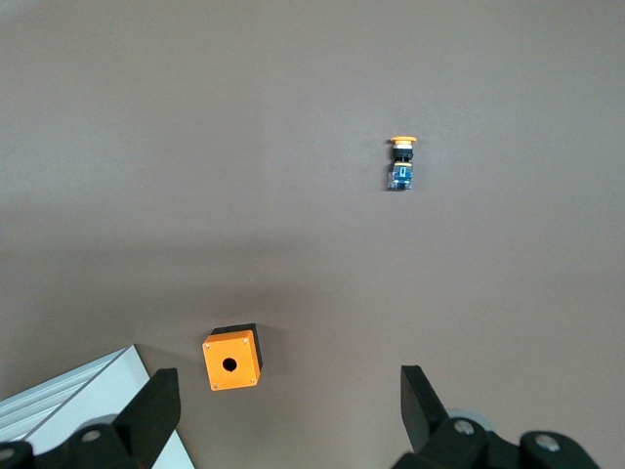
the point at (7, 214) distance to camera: 0.61 m
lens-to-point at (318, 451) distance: 0.66 m
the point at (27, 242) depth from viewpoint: 0.62 m
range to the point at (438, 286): 0.61 m
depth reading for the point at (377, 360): 0.63 m
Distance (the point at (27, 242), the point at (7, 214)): 0.06 m
